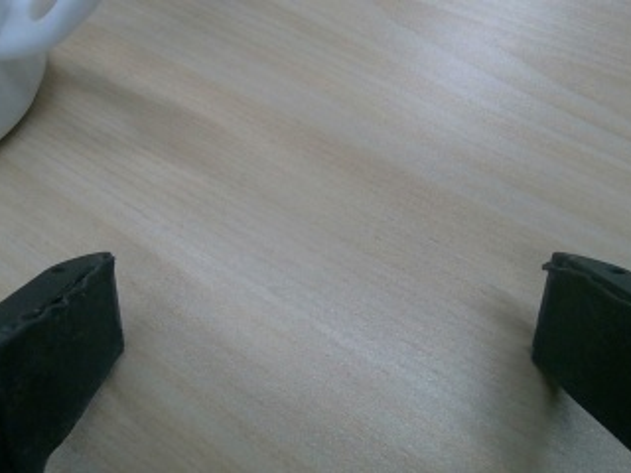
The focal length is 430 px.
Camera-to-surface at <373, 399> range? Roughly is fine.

0.10 m

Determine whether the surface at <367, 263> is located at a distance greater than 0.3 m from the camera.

No

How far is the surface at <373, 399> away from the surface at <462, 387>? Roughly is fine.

0.02 m

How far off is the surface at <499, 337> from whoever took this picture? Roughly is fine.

0.11 m

